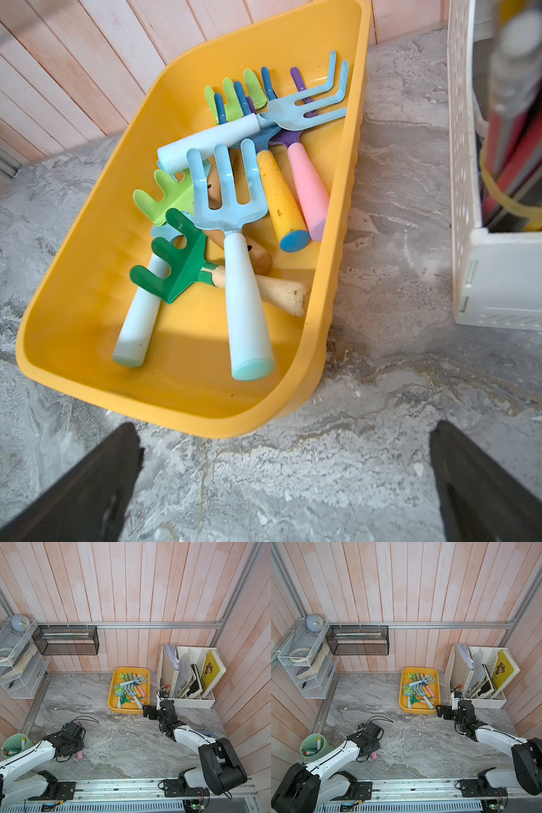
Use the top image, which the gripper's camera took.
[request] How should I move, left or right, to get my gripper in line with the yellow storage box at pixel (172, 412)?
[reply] left
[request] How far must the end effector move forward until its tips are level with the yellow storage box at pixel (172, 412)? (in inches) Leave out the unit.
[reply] 1.7
